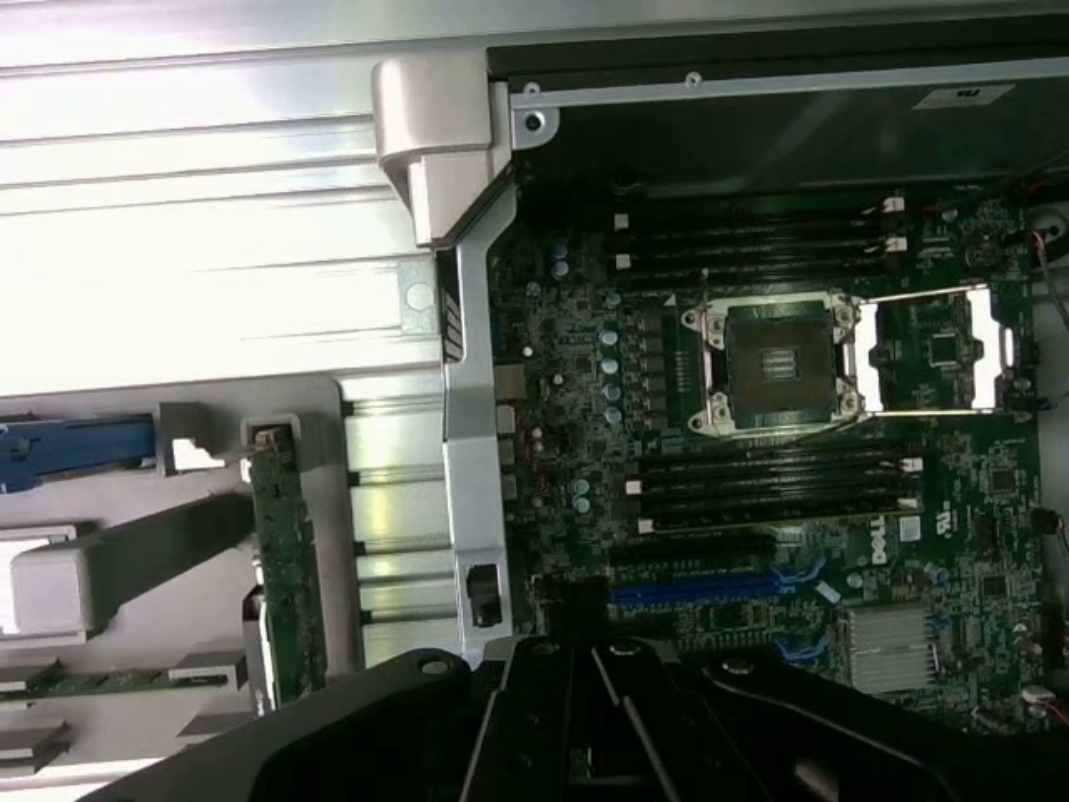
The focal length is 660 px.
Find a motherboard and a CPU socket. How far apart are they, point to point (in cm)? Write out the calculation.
Motherboard: pixel (770, 438), depth: about 35.3 cm
CPU socket: pixel (777, 355), depth: about 35.1 cm
Difference across the image: about 4.5 cm
Depth difference = 35.3 - 35.1 = 0.2 cm
Straight-line distance = sqrt(difference across the image^2 + depth difference^2) = sqrt(4.5^2 + 0.2^2) = 4.5 cm
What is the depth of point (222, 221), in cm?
36.6
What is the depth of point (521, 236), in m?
0.349
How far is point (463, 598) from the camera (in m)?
0.205
